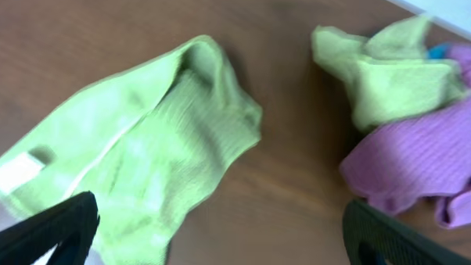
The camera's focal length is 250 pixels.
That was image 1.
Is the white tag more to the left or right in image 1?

left

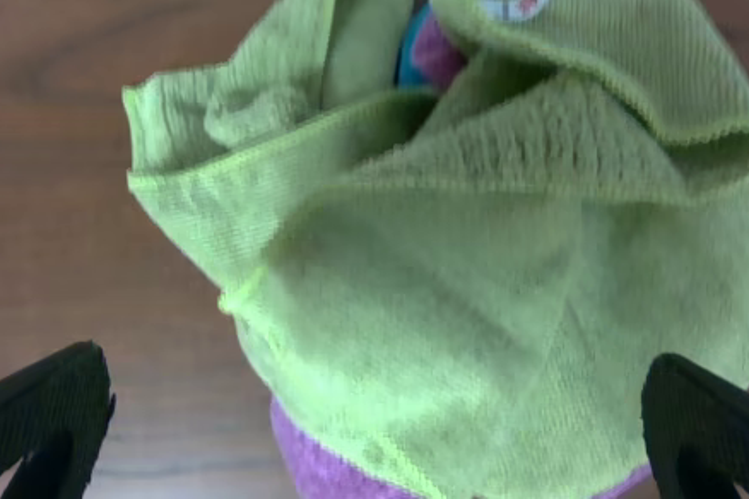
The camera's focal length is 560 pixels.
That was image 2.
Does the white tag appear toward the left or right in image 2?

right

